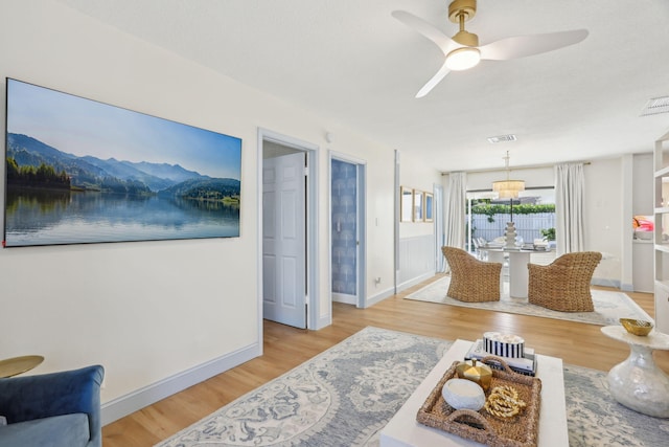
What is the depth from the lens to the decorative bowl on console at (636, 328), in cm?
215.0
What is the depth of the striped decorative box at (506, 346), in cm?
196.1
